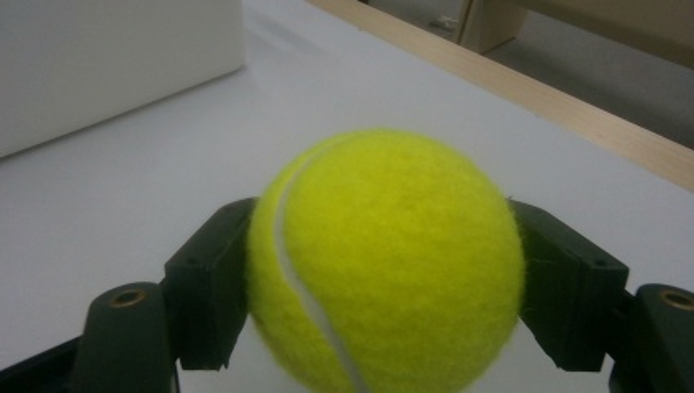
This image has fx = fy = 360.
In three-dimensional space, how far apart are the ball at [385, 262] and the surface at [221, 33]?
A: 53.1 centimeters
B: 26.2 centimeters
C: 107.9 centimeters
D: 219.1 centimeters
B
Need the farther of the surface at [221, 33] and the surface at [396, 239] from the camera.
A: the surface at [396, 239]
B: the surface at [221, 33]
B
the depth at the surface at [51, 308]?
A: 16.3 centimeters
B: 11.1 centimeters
A
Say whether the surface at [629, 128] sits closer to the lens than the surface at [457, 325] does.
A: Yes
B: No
B
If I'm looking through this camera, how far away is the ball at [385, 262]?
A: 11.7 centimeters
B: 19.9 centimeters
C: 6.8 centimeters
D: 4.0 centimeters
C
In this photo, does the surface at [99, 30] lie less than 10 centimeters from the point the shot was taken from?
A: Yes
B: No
B
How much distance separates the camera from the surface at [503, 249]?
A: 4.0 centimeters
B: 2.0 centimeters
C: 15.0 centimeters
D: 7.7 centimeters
D
